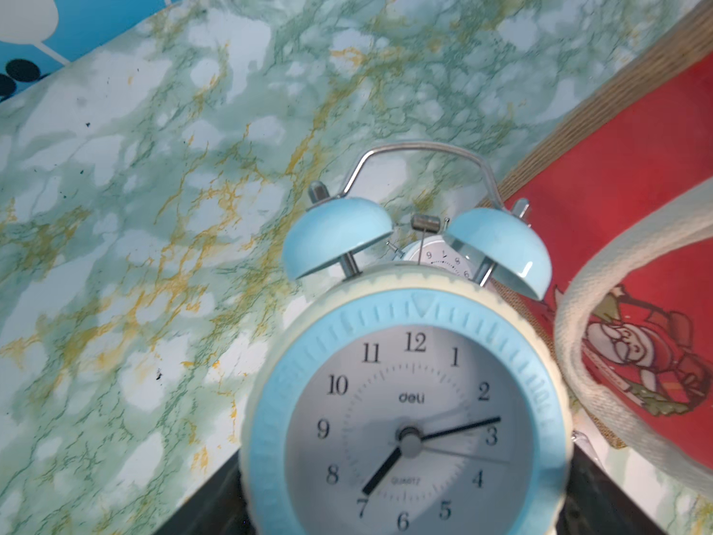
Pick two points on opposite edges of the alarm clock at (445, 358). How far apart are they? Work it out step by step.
Physical span ≈ 7.0 cm
Endpoints: (266, 358), (552, 358)
Apparent span = 552 - 266 = 286 px
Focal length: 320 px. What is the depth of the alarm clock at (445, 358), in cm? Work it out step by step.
Depth = focal length · physical span / apparent span = 320 · 7.0 / 286 = 7.8 cm
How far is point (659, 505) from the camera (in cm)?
30.9
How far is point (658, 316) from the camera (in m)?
0.175
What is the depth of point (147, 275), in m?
0.267
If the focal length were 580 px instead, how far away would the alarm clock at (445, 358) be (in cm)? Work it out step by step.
Depth = focal length · physical span / apparent span = 580 · 7.0 / 286 = 14.2 cm
